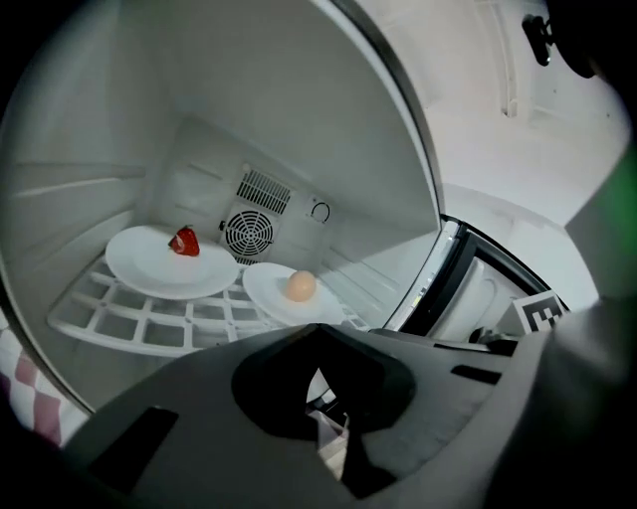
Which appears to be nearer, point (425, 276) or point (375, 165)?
point (375, 165)

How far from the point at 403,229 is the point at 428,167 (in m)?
0.143

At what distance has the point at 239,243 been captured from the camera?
0.774ft

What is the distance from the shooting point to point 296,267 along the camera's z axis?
1.123 ft

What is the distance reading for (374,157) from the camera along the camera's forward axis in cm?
11.8

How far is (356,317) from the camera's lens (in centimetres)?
24.9

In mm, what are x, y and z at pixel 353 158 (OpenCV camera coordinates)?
(35, -95, 135)

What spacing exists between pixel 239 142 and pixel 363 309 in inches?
13.39

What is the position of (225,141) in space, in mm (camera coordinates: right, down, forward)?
(-135, -161, 167)

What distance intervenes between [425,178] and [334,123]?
0.090 meters

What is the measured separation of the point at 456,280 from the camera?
0.553 feet

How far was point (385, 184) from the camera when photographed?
0.511 ft

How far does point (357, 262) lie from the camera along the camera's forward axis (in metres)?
0.284

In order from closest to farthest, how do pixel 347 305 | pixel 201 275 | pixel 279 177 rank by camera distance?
pixel 201 275 → pixel 279 177 → pixel 347 305

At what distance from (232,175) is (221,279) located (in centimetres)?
15.8

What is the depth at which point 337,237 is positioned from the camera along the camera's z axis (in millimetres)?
334

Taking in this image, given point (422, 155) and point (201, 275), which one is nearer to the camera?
point (422, 155)
